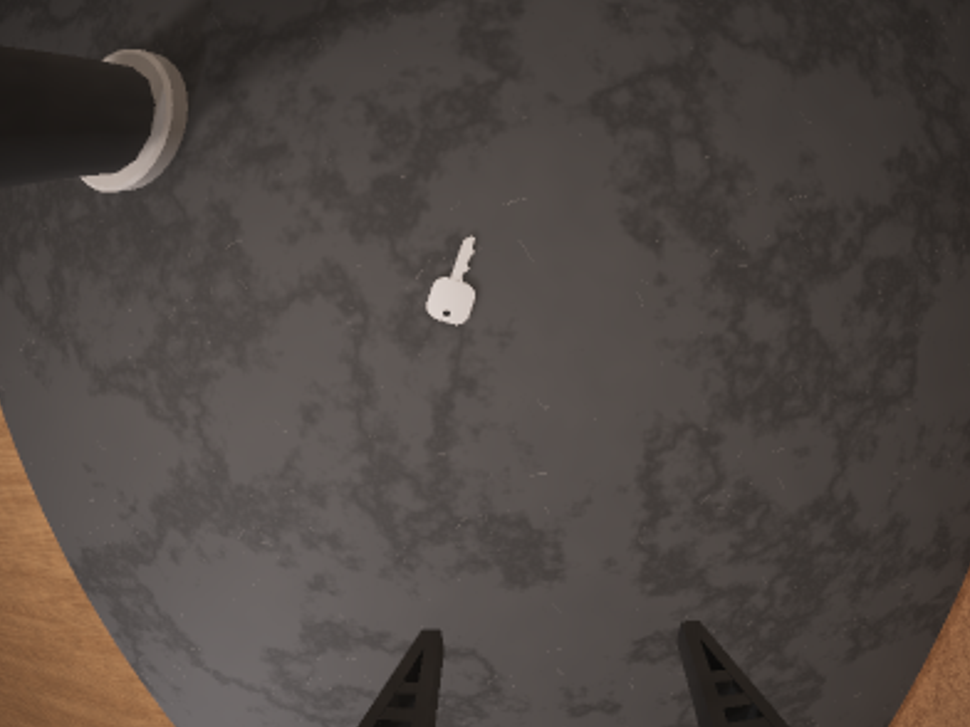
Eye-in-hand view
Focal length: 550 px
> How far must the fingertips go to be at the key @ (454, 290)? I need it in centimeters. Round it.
25
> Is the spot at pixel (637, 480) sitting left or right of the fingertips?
right
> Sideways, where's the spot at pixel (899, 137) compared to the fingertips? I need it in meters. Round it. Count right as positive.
0.24
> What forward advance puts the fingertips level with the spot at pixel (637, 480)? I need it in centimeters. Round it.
24
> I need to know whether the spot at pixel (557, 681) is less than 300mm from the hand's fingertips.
no
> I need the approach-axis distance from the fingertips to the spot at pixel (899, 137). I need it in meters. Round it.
0.26
